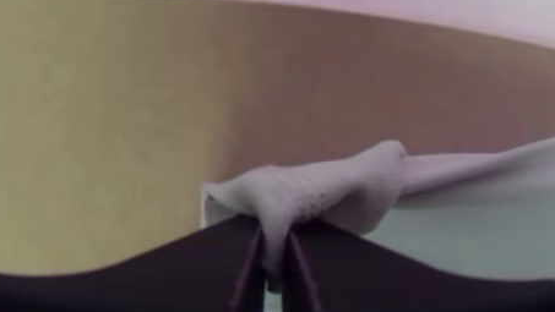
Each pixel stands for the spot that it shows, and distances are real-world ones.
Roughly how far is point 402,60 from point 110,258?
0.603ft

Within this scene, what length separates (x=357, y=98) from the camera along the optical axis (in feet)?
0.706

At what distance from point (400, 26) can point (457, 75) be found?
0.156 ft

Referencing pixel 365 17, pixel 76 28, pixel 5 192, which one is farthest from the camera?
pixel 365 17

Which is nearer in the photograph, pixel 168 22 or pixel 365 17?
pixel 168 22

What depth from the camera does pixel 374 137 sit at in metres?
0.212

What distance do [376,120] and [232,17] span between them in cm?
9.1

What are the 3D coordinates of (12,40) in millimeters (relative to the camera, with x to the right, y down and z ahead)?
(-128, -52, 170)

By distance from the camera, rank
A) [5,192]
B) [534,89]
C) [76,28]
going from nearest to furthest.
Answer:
[5,192]
[76,28]
[534,89]

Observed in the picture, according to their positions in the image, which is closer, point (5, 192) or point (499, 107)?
point (5, 192)

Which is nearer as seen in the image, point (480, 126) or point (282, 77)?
point (282, 77)

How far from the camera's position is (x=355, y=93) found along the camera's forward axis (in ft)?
0.708

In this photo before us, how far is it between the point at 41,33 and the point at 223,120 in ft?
0.327

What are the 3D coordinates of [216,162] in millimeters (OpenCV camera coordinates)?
(-27, 3, 186)

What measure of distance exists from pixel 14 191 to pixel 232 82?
0.113 meters

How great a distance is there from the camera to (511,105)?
0.250 m

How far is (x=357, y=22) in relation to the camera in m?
0.229

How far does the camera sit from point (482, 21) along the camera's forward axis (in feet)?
0.885

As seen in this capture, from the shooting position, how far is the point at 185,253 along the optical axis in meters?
0.067

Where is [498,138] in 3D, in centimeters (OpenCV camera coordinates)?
(13.7, -0.8, 23.9)

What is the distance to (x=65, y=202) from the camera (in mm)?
162

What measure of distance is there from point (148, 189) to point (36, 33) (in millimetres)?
94

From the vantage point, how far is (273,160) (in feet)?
0.637
